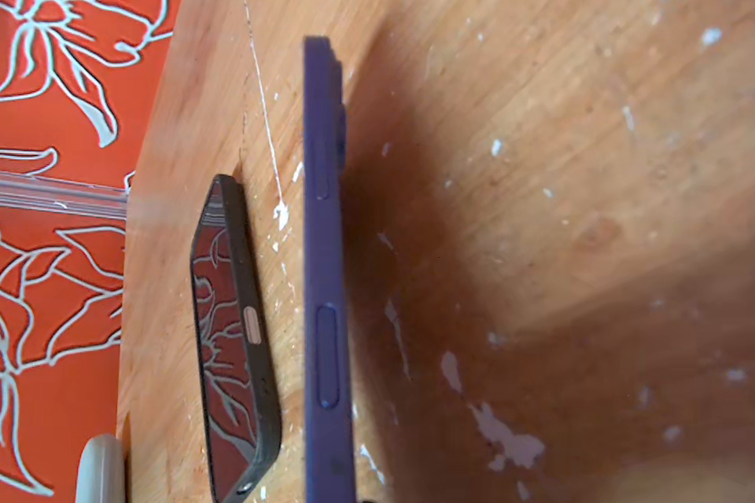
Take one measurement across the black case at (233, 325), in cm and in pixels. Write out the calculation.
Physical span: about 15.0 cm
Opposite edges: (220, 175), (249, 495)
Span in pixels = sqrt((249 - 220)^2 + (495 - 175)^2) = 321 px
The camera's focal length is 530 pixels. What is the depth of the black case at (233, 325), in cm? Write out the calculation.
Depth = focal length * physical span / span in pixels = 530 * 15.0 / 321 = 24.8 cm
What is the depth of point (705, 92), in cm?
8.0
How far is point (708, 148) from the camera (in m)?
0.078
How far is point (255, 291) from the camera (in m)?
0.249
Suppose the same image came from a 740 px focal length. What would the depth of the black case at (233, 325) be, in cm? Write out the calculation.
Depth = focal length * physical span / span in pixels = 740 * 15.0 / 321 = 34.6 cm
